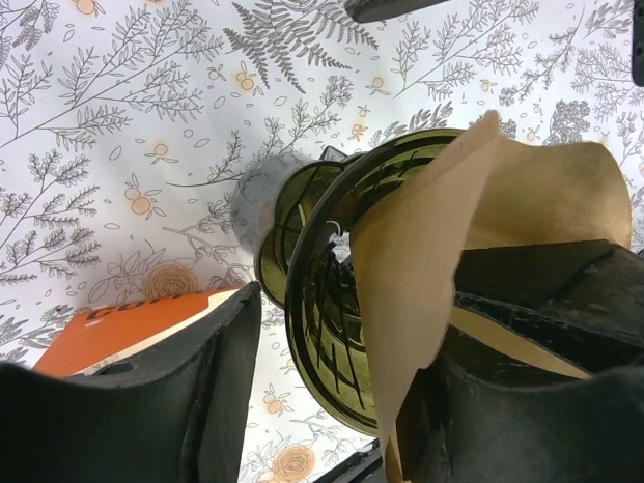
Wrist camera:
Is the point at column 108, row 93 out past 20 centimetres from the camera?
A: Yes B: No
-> A
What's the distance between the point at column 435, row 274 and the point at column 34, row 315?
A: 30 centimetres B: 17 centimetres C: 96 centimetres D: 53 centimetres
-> A
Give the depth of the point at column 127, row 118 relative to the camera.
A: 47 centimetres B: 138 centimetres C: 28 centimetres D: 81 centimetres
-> C
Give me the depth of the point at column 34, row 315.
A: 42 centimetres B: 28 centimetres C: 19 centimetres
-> B
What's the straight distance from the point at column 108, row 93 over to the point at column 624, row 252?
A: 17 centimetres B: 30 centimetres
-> B
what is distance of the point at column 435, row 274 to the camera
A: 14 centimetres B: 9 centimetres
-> B
